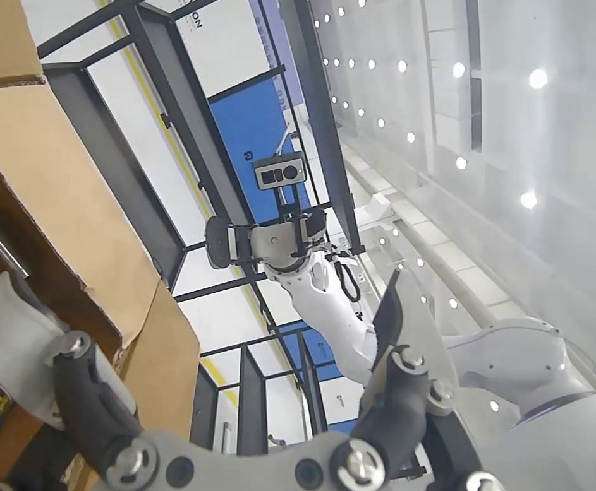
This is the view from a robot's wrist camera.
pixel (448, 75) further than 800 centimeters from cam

Nope

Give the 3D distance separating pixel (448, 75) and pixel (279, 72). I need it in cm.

Approximately 330.0 centimeters

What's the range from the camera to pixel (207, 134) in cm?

Approximately 98.4 centimeters

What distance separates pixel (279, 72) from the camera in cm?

Approximately 260.2 centimeters

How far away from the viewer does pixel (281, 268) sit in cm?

Approximately 39.9 centimeters

